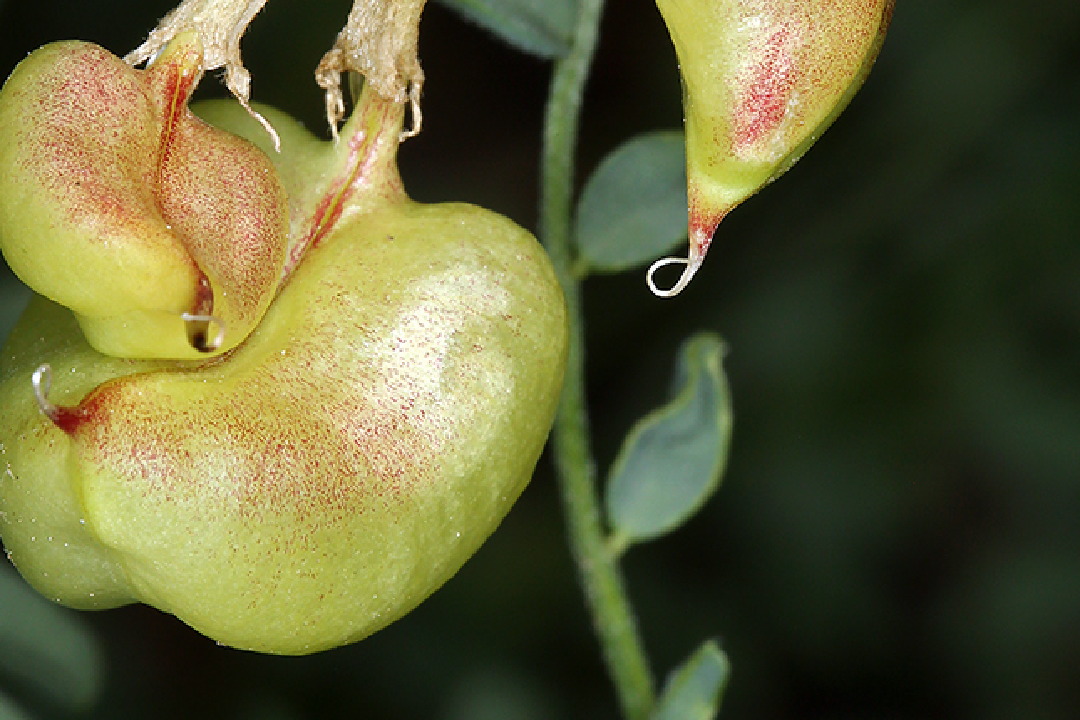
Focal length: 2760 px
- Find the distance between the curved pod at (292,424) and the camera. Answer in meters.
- 0.081 meters, roughly.
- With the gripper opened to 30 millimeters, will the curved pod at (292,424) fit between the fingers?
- Yep
